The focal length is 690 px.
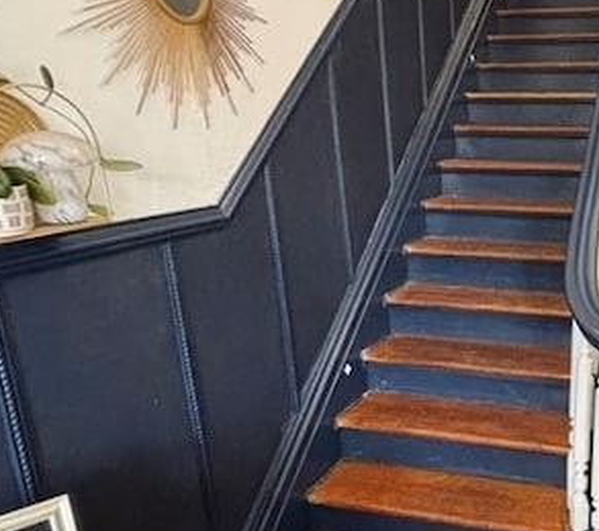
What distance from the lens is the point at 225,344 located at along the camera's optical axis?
6.23ft

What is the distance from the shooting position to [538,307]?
2.35 meters

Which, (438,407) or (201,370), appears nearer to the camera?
(201,370)

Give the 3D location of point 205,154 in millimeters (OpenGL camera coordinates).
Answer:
(-226, 281, -1819)

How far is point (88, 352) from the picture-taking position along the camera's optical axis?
4.96ft

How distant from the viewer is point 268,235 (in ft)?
6.79

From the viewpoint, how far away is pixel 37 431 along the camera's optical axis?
4.62ft

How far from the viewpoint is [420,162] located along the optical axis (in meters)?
2.93

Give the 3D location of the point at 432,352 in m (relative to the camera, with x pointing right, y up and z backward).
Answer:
(0.49, -0.32, -2.46)

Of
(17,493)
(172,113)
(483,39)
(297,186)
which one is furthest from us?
(483,39)

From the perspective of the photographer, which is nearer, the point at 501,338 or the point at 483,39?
the point at 501,338

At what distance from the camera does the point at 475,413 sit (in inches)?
88.2

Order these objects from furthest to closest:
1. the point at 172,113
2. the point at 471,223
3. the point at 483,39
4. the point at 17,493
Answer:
the point at 483,39, the point at 471,223, the point at 172,113, the point at 17,493

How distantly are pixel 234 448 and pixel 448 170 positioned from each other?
1.67 meters

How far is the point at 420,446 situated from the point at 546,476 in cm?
42

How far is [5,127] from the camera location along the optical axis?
50.7 inches

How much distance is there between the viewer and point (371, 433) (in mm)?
2297

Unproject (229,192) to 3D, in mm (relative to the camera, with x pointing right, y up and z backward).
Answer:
(-173, 191, -1896)

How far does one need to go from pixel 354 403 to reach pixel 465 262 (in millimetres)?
728

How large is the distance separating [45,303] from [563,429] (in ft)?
5.02

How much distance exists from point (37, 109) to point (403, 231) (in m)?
1.70

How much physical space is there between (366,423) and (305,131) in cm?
99

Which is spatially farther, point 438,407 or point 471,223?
point 471,223
